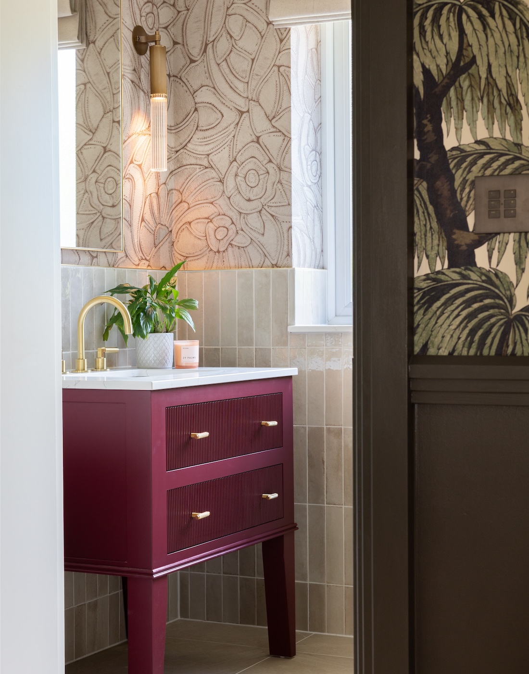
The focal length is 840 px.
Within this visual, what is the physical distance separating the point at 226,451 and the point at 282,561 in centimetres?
54

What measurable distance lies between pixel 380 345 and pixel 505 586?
0.44m

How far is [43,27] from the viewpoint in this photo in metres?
1.73

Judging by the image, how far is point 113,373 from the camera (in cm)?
254

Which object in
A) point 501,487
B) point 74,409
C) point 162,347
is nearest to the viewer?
point 501,487

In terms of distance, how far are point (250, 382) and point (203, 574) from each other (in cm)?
93

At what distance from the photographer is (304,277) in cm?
301

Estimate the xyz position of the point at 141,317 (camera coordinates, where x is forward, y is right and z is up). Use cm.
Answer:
(271, -40, 6)

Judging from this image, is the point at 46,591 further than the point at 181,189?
No

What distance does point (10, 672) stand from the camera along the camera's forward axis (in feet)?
5.36

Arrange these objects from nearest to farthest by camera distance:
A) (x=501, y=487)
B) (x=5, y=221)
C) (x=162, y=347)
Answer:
(x=501, y=487) < (x=5, y=221) < (x=162, y=347)

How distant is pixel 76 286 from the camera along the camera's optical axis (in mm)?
2629

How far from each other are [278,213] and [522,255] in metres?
1.70

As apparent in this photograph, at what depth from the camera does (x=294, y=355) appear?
116 inches

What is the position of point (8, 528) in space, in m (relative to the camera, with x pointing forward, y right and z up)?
(1.63, -0.50, -0.37)

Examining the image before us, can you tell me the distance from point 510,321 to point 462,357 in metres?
0.10

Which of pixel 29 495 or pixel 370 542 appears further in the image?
pixel 29 495

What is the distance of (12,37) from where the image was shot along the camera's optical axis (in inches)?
65.1

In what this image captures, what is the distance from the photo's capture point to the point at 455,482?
4.52 feet

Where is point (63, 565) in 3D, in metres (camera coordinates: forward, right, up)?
(1.78, -0.43, -0.49)

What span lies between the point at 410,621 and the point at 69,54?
2026 mm

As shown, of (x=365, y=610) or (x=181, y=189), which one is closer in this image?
(x=365, y=610)

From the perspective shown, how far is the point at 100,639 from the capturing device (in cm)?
275
